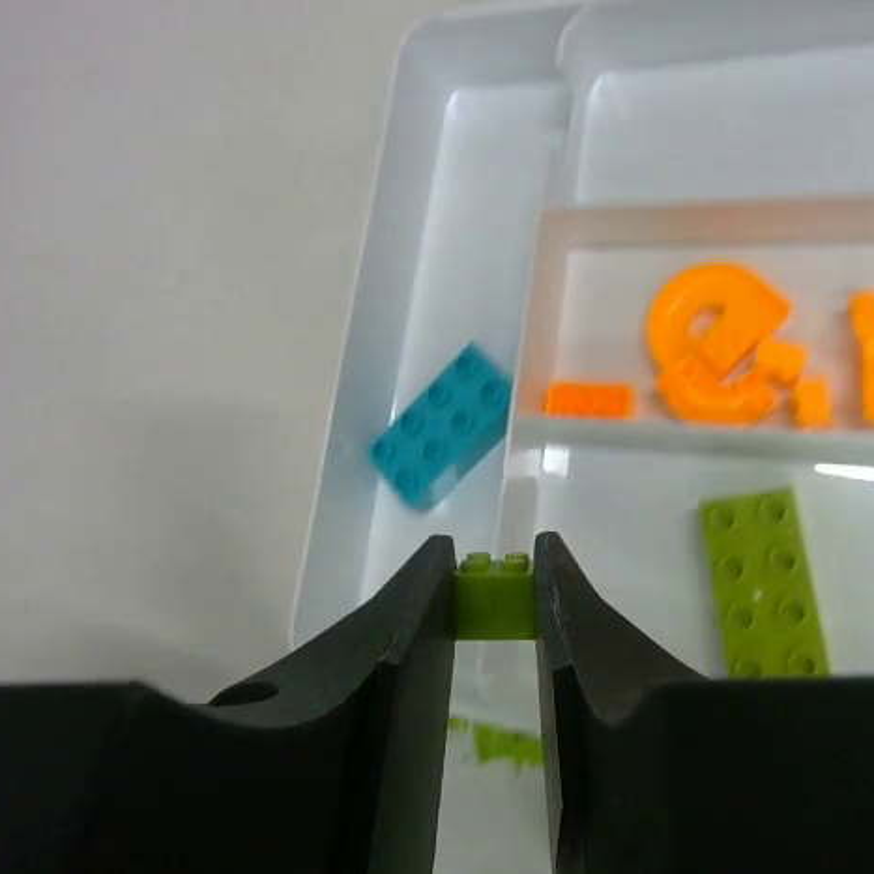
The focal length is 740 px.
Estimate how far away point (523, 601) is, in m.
0.14
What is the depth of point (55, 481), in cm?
39.2
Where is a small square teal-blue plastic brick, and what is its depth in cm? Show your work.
Position in the image: (446, 431)
Edges: (393, 485), (502, 372)
Size in pixels = sqrt((502 - 393)**2 + (485 - 372)**2) = 157 px
True size ~ 6.2 cm
Distance from the camera = focal length * true size / size in pixels = 740 * 6.2 / 157 = 29.2 cm
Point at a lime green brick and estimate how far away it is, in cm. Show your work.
Position in the image: (770, 626)
Edges: (716, 597), (810, 580)
Size in pixels = sqrt((810 - 716)**2 + (597 - 580)**2) = 96 px
True size ~ 3.0 cm
Distance from the camera = focal length * true size / size in pixels = 740 * 3.0 / 96 = 23.1 cm
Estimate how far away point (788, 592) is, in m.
0.23
